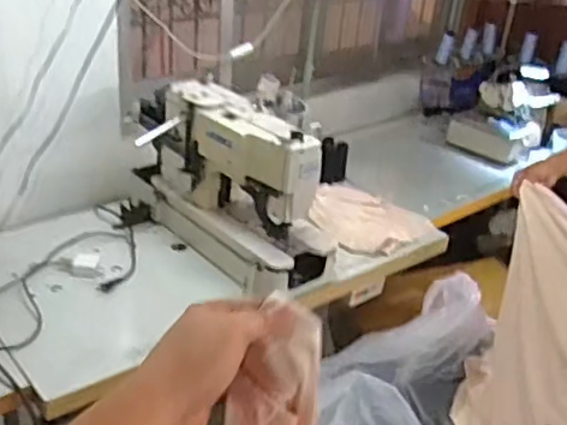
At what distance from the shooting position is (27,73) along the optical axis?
1.578 m

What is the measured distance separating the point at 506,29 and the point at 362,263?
1530mm

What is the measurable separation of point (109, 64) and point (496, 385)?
49.58 inches

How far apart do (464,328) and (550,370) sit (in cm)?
23.0

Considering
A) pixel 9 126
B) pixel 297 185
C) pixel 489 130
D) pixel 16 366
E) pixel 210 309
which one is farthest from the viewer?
pixel 489 130

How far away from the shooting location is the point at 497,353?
5.316 feet

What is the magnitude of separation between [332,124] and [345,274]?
1.436 metres

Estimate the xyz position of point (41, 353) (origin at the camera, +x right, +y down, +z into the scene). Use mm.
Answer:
(-454, 264, 1250)

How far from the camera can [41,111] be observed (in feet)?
5.077

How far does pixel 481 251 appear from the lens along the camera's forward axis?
2.579 meters

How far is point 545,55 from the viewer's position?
105.90 inches

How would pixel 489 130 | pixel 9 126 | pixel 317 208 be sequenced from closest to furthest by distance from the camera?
pixel 9 126
pixel 317 208
pixel 489 130

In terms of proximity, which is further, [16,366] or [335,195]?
[335,195]

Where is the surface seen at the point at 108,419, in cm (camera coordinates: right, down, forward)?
(-9.8, 11.5, 37.3)

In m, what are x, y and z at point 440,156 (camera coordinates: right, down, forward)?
(0.581, -0.206, 2.667)

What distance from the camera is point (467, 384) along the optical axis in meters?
1.681

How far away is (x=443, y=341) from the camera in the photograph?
65.94 inches

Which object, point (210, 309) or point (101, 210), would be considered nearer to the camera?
point (210, 309)

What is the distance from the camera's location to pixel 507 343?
1595mm

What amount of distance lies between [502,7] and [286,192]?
171.2cm

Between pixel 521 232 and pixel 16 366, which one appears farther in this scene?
pixel 521 232

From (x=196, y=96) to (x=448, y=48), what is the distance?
1249 millimetres

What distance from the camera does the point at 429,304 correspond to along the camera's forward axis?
175.9 centimetres
